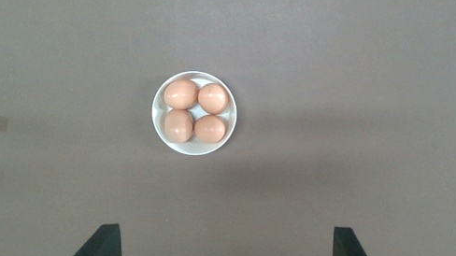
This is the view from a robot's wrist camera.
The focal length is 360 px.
> Camera view: the topmost egg located at (180, 94) left or right of the gripper?
Left.
> Forward gap along the tool axis between gripper tips and the topmost egg located at (180, 94)?
34.5 centimeters.
> What is the up/down distance the TCP must travel in the tool frame to align with the topmost egg located at (180, 94)?
Up by 3.2 centimeters.
